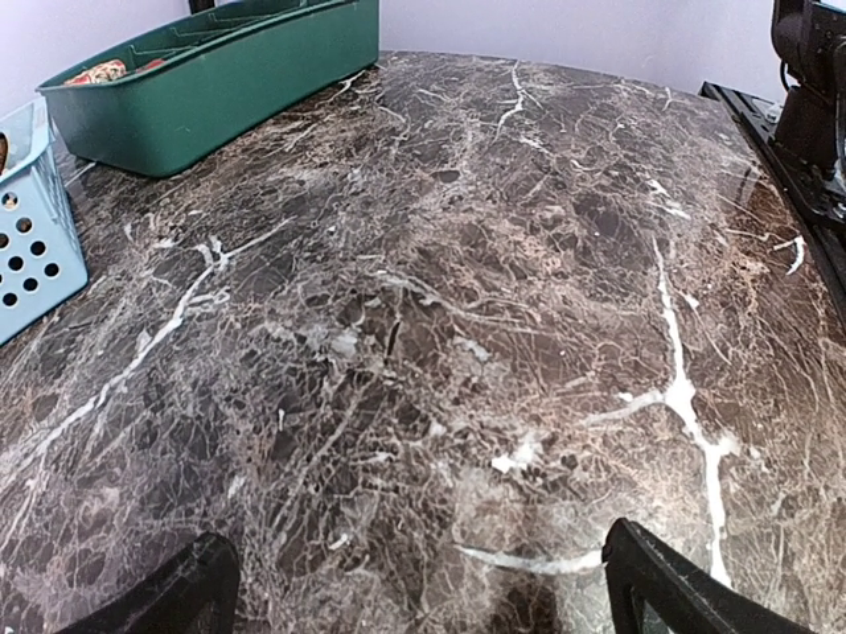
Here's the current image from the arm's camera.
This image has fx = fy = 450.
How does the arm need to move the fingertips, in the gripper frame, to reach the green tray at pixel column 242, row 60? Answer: Left 12.9 centimetres / up 14.7 centimetres / forward 27.1 centimetres
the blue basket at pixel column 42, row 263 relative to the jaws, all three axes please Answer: Left 19.5 centimetres / up 4.0 centimetres / forward 11.3 centimetres
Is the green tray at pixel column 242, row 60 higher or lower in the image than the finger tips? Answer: Higher
